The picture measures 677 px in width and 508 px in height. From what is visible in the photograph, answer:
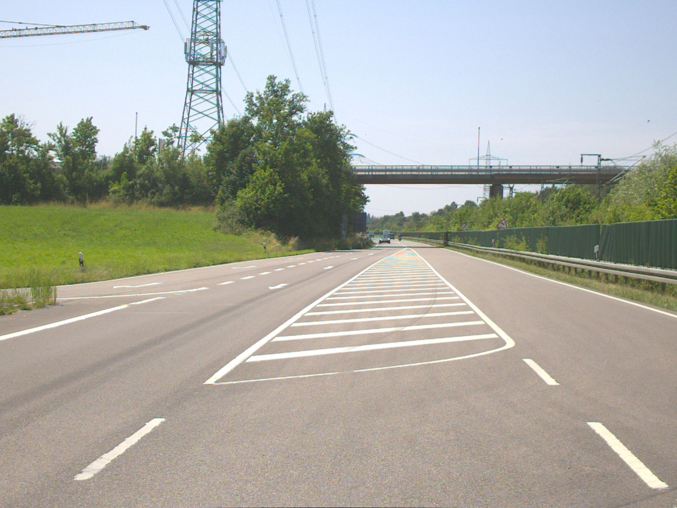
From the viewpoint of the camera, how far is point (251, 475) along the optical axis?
30.5 feet

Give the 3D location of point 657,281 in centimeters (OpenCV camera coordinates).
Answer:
(850, 73, 3869)

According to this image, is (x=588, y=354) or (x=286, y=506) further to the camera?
(x=588, y=354)

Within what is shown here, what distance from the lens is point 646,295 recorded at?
115ft

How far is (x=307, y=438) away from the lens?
430 inches

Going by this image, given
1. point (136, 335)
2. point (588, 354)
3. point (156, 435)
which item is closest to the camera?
point (156, 435)

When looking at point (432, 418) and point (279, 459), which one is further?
point (432, 418)

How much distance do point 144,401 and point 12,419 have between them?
5.27ft

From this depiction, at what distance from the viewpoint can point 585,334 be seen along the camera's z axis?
22097mm

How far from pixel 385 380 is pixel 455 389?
43.9 inches

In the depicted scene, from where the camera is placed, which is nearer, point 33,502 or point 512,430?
point 33,502

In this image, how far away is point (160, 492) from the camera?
28.5ft

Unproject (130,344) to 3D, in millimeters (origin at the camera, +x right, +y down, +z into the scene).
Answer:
(-2851, 1238, 19849)

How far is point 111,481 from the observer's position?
9.03m

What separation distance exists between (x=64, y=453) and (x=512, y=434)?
342 cm

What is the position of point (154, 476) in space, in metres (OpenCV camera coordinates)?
(-1.18, 1.42, 9.29)

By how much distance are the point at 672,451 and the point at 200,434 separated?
3525 millimetres

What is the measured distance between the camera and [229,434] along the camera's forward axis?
11.0 meters

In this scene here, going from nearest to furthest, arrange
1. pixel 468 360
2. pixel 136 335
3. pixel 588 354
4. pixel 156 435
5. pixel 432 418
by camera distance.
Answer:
pixel 156 435 < pixel 432 418 < pixel 468 360 < pixel 588 354 < pixel 136 335

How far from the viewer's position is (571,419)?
12.0 meters

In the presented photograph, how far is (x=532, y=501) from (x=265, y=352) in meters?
10.4

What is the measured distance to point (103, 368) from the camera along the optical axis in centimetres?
1633

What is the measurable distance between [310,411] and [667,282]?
83.3 feet
